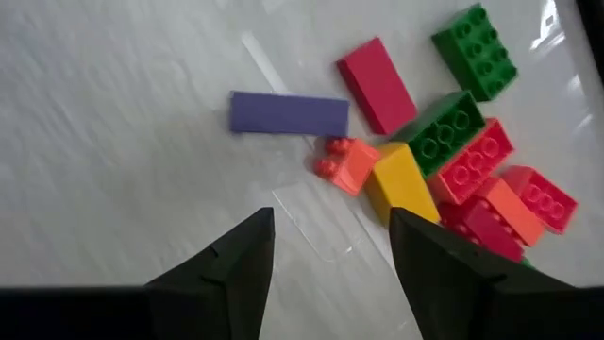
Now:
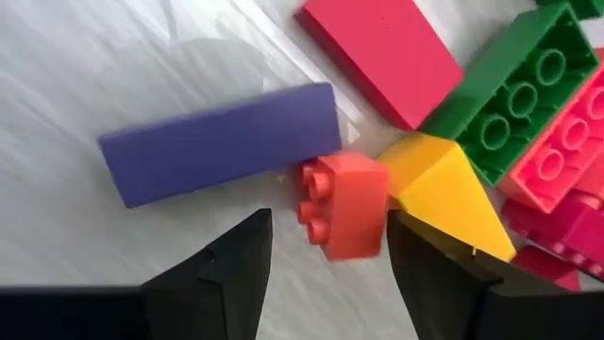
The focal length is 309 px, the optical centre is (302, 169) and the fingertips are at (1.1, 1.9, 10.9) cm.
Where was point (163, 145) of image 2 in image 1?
[263, 103]
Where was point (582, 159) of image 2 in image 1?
[480, 177]
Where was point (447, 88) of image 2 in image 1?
[408, 119]
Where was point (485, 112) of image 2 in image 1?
[424, 136]
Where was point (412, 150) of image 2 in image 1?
[384, 146]
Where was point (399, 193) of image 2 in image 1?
[374, 164]
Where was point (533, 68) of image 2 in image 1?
[452, 119]
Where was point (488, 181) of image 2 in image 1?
[423, 174]
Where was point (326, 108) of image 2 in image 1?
[342, 113]
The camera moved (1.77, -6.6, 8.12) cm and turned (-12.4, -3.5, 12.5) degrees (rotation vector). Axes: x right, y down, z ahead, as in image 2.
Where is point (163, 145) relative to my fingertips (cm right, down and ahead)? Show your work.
Same point in image 1: (263, 103)
Lens distortion: small
Corrected for the turn = (263, 103) rotated by (12.4, 3.5, -12.5) degrees = (258, 39)
Shift in y = 39 − 145 = -106 px
Pixels from centre = 39 − 169 = -130 px
Depth = (focal length × move down − pixels from centre × move ahead) / shift = (309 × (-6.6) − (-130) × 8.12) / (-106) = (-2039.4 − (-1055.6)) / (-106) = -983.8 / (-106) = 9.3 cm
Right of the camera = (x − centre x) × depth / focal length = (163 − 302) × 9.3 / 309 = -4.2 cm
Down from the camera = (y − centre y) × depth / focal length = (145 − 169) × 9.3 / 309 = -0.7 cm
Offset = (right, down, depth) − fingertips = (-4.2, -0.7, 9.3) − (1.1, 1.9, 10.9) = (-5.3, -2.6, -1.6) cm
Is that point where the fingertips would close? no
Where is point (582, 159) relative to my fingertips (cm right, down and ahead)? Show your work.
Same point in image 1: (480, 177)
Lens distortion: small
Corrected for the turn = (480, 177) rotated by (12.4, 3.5, -12.5) degrees = (502, 65)
Shift in y = 65 − 159 = -94 px
Pixels from centre = 65 − 169 = -104 px
Depth = (focal length × move down − pixels from centre × move ahead) / shift = (309 × (-6.6) − (-104) × 8.12) / (-94) = (-2039.4 − (-844.48)) / (-94) = -1194.92 / (-94) = 12.7 cm
Right of the camera ≈ 11.7 cm
Down from the camera ≈ -0.4 cm
Offset = (right, down, depth) − fingertips = (11.7, -0.4, 12.7) − (1.1, 1.9, 10.9) = (10.6, -2.3, 1.8) cm
Is that point where the fingertips would close? no
